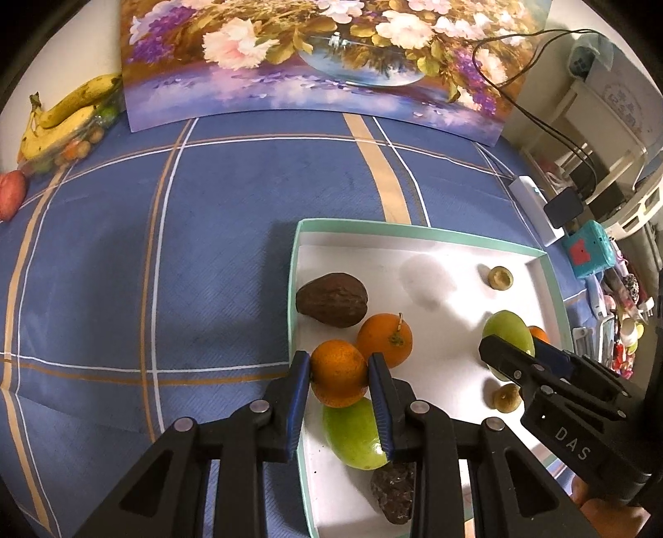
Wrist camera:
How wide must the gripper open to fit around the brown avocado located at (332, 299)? roughly 4.2 cm
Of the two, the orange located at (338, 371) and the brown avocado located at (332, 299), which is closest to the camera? Looks like the orange.
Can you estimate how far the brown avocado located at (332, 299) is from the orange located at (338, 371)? About 5.0 cm.
